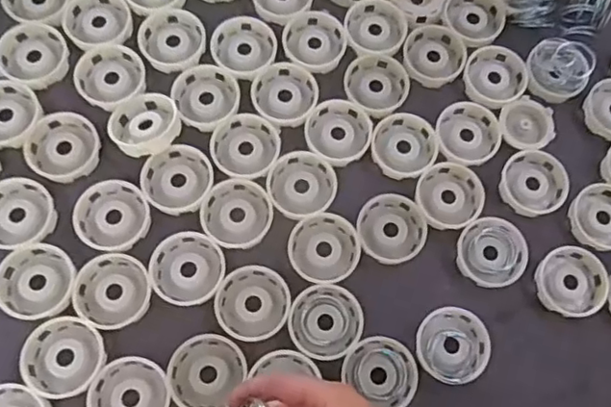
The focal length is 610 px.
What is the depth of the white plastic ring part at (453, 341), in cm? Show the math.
Endpoints: (453, 306), (453, 385)
Actual size ≈ 6.7 cm
Size in the image = 385 - 306 = 79 px
Depth = focal length · actual size / size in the image = 610 · 6.7 / 79 = 51.7 cm
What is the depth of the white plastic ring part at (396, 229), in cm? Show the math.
Endpoints: (355, 229), (428, 229)
Actual size ≈ 6.5 cm
Size in the image = 428 - 355 = 73 px
Depth = focal length · actual size / size in the image = 610 · 6.5 / 73 = 54.3 cm
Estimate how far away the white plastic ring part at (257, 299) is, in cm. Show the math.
Endpoints: (213, 303), (290, 303)
Actual size ≈ 6.7 cm
Size in the image = 290 - 213 = 77 px
Depth = focal length · actual size / size in the image = 610 · 6.7 / 77 = 53.1 cm
